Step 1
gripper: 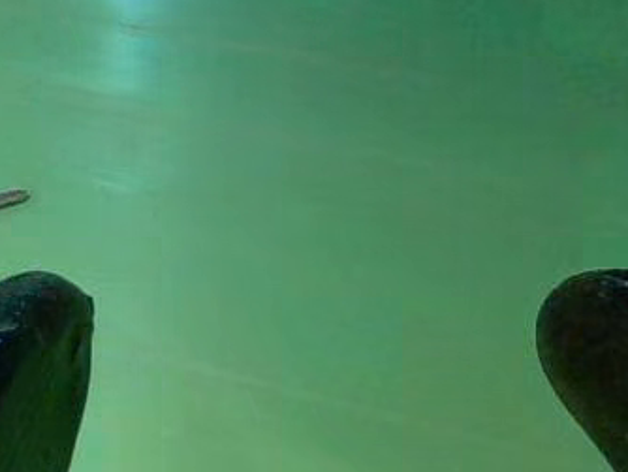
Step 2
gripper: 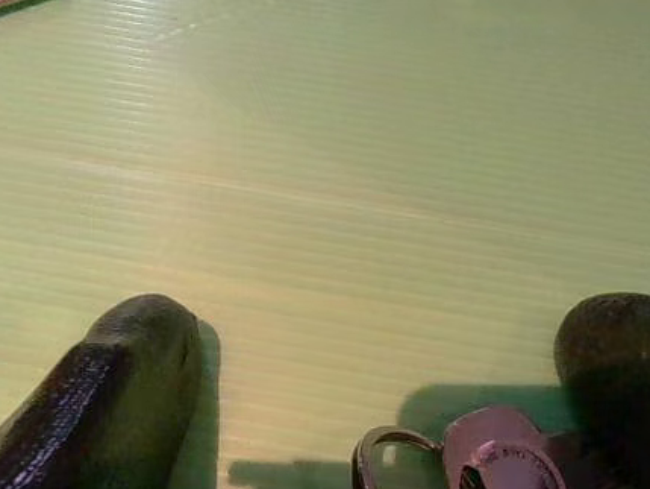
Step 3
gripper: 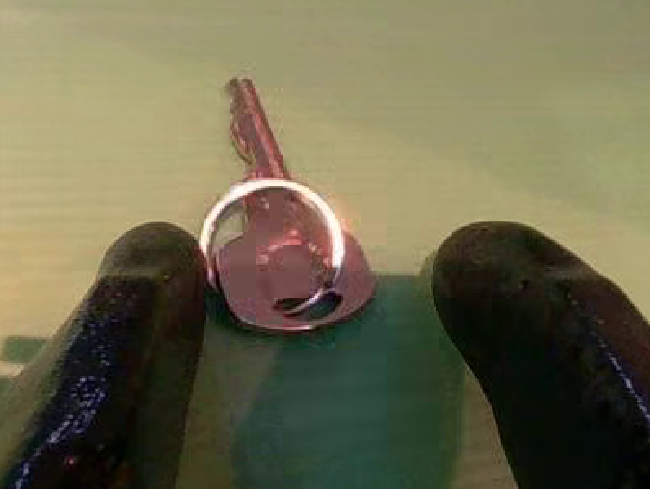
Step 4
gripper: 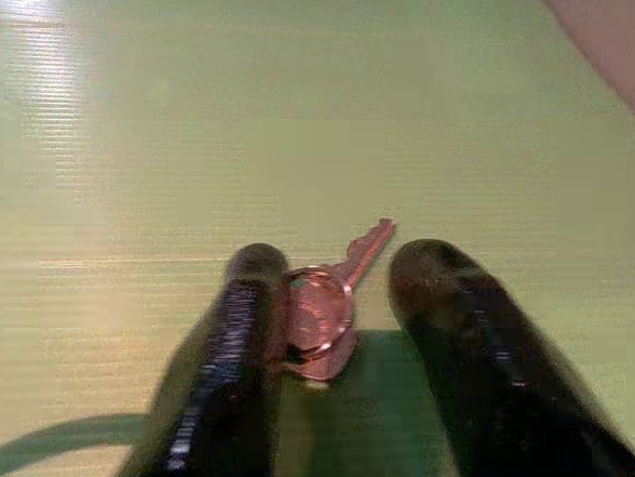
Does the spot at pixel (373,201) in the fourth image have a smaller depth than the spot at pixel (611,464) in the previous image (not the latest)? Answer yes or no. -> no
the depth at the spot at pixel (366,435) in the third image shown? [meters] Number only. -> 0.10
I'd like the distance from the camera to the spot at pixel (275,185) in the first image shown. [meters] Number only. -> 0.28
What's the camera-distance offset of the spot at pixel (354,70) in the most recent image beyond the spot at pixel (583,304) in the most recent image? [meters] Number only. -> 0.06
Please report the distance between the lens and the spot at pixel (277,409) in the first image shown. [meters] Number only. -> 0.21
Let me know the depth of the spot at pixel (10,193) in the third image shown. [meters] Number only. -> 0.11
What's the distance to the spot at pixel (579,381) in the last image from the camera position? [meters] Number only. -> 0.06
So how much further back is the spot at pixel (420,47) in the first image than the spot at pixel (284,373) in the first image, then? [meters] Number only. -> 0.14
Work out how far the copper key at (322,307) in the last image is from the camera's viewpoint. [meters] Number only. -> 0.11
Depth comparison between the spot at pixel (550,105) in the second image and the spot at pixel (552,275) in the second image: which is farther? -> spot at pixel (550,105) in the second image
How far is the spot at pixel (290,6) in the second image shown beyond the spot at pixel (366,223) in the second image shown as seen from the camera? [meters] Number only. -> 0.04
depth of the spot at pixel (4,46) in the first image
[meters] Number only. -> 0.34
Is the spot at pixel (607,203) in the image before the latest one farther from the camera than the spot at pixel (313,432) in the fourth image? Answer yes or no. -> yes
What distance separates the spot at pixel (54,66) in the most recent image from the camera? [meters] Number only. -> 0.16
